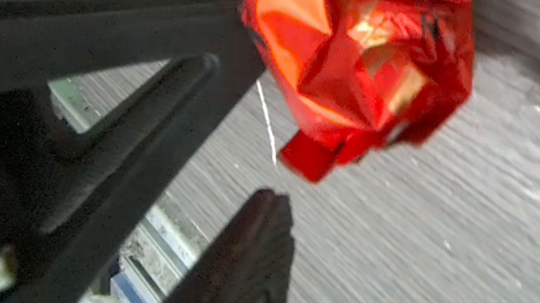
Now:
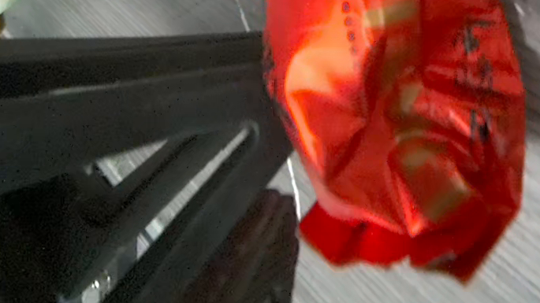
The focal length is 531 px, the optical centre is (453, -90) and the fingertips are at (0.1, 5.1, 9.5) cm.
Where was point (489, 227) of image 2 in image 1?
[444, 106]
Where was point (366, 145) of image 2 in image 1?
[332, 56]
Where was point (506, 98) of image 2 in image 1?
[455, 5]
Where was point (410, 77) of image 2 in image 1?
out of view
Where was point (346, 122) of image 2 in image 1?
[312, 36]
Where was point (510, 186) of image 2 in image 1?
[461, 74]
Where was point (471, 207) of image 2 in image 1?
[427, 92]
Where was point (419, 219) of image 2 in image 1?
[382, 112]
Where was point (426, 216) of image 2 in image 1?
[388, 106]
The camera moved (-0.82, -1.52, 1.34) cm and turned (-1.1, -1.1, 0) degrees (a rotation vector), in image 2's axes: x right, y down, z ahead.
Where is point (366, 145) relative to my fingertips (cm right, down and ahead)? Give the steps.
Match in image 1: (332, 56)
Lens distortion: small
Corrected for the turn = (332, 56) rotated by (1.1, 1.1, 0) degrees = (343, 45)
Parallax in y = 45 − 145 = -100 px
Pixels from centre = 45 − (-90) = 135 px
Depth = (focal length × move down − pixels from centre × move ahead) ÷ parallax = (531 × (-1.52) − 135 × 1.34) ÷ (-100) = (-807.12 − 180.9) ÷ (-100) = -988.02 ÷ (-100) = 9.9 cm
Right of the camera ≈ -1.6 cm
Down from the camera ≈ 4.1 cm
Offset = (right, down, depth) − fingertips = (-1.6, 4.1, 9.9) − (0.1, 5.1, 9.5) = (-1.7, -1.0, 0.4) cm
If I closed now, would that point be between the fingertips? maybe
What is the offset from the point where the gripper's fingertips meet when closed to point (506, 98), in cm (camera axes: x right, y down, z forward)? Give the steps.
Match in image 1: (455, 5)
Lens distortion: small
Corrected for the turn = (455, 5) rotated by (1.1, 1.1, 0) degrees = (465, -5)
Parallax in y = -5 − 98 = -103 px
Pixels from centre = -5 − (-90) = 85 px
Depth = (focal length × move down − pixels from centre × move ahead) ÷ parallax = (531 × (-1.52) − 85 × 1.34) ÷ (-103) = (-807.12 − 113.9) ÷ (-103) = -921.02 ÷ (-103) = 8.9 cm
Right of the camera ≈ 0.9 cm
Down from the camera ≈ 3.0 cm
Offset = (right, down, depth) − fingertips = (0.9, 3.0, 8.9) − (0.1, 5.1, 9.5) = (0.8, -2.1, -0.6) cm
If I closed now, would that point be between the fingertips? no
